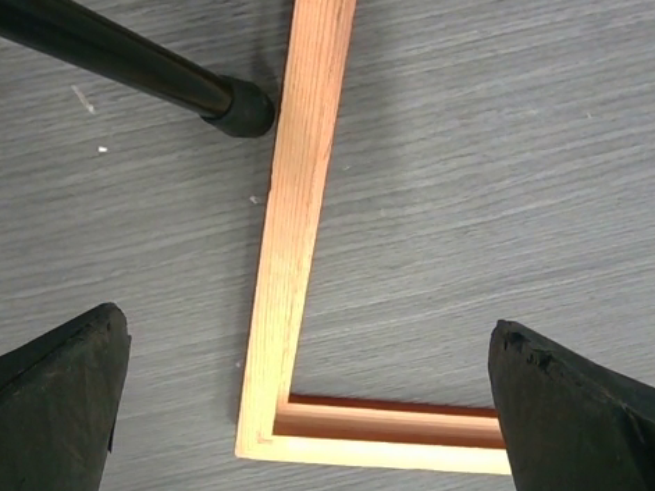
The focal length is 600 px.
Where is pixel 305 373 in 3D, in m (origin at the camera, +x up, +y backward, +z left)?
(-0.055, -0.258, 0.010)

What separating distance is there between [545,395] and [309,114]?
12.0cm

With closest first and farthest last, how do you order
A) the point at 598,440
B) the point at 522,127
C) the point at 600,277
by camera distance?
the point at 598,440
the point at 522,127
the point at 600,277

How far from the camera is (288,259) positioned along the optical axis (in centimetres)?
21.6

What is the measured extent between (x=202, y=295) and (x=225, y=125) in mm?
77

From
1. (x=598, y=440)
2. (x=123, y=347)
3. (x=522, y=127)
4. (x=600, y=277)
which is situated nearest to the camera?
(x=598, y=440)

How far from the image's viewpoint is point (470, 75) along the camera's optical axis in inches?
8.47

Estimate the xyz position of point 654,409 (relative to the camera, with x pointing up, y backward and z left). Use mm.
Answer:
(-24, -87, -47)

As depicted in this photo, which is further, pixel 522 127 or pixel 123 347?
pixel 522 127

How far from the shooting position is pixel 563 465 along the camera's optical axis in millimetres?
104

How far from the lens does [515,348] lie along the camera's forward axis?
0.13 m

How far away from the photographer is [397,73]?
0.21 metres

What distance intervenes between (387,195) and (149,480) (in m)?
0.17

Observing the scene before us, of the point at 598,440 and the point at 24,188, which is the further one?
the point at 24,188

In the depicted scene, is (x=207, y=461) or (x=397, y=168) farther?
(x=207, y=461)

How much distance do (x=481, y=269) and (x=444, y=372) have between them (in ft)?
0.17

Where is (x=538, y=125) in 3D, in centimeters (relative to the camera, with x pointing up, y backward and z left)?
(4.5, -22.5, -7.9)

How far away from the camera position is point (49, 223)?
221 millimetres

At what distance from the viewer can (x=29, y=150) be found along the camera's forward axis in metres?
0.21

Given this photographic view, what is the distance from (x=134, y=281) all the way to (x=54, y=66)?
8.3 cm

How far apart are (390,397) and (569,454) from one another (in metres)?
0.17

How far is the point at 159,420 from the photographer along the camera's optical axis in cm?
26.1

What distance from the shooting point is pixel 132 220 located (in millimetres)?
223
